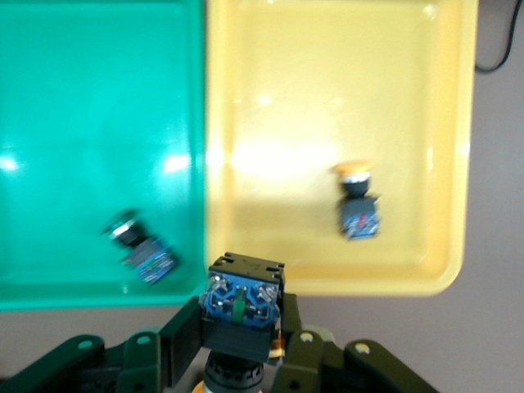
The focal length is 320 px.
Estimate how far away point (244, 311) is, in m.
0.143
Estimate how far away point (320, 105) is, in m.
0.341
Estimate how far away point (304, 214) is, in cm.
34.7
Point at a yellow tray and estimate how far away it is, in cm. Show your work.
Pixel: (319, 83)
Edges: (207, 147), (468, 147)
Span in pixels = 468 - 207 = 261 px
Actual span ~ 26.7 cm
Distance from the camera = focal length * actual span / span in pixels = 320 * 26.7 / 261 = 32.7 cm
